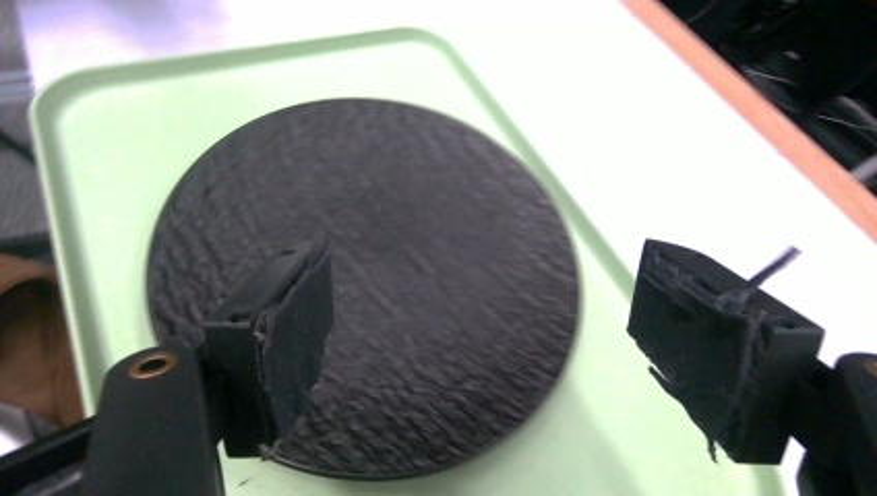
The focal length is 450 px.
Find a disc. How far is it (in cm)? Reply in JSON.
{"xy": [367, 172], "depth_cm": 25.4}
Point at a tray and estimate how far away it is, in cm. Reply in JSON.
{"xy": [129, 118], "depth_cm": 25.8}
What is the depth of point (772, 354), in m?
0.07
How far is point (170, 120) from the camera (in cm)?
26.4
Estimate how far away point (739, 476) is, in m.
0.22
